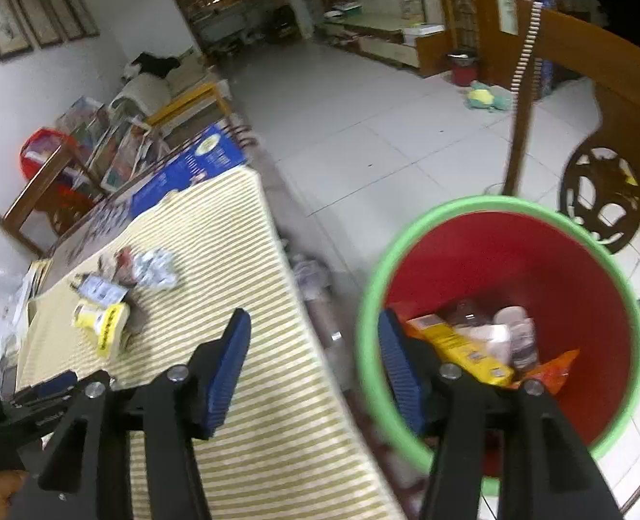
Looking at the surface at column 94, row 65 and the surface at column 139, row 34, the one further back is the surface at column 139, row 34.
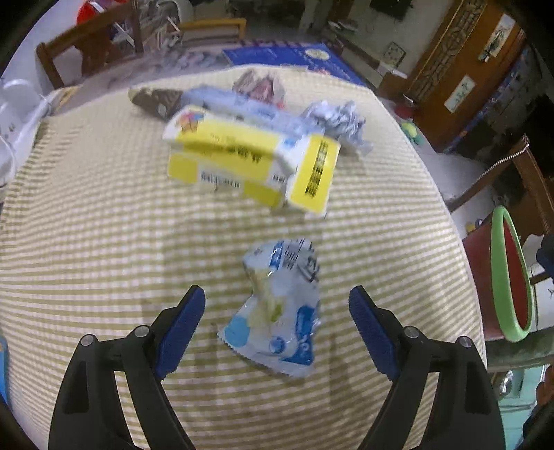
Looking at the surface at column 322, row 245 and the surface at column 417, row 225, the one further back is the surface at column 417, row 225.
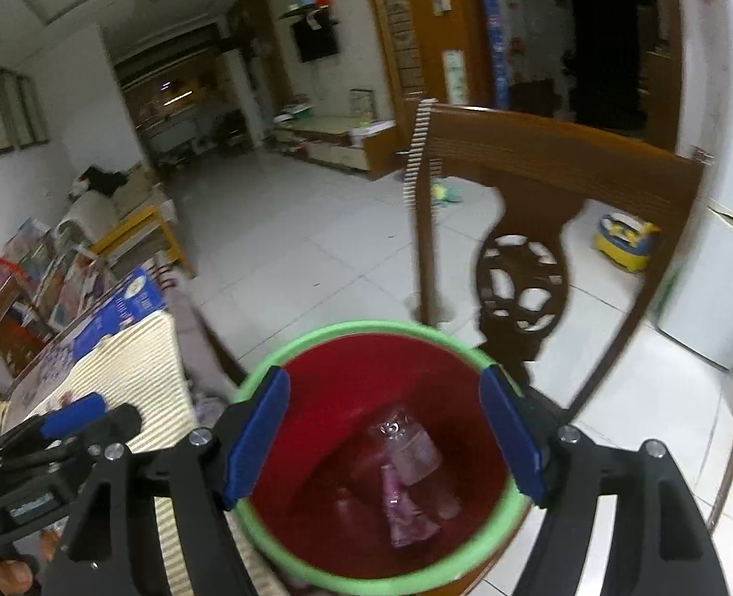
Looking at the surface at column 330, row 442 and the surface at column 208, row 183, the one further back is the surface at column 208, row 183.
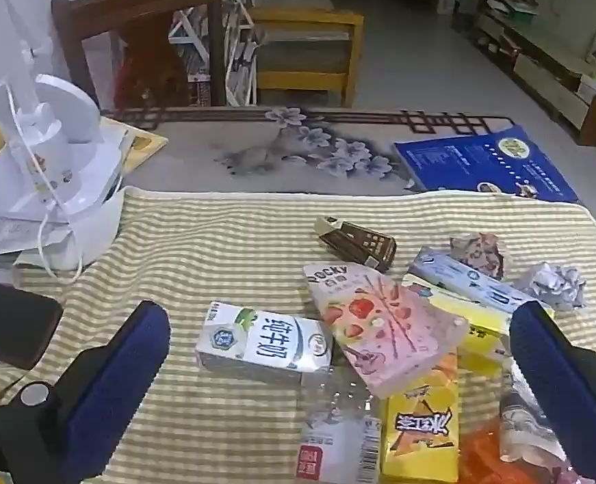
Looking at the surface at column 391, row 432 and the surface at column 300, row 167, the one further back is the surface at column 300, row 167.
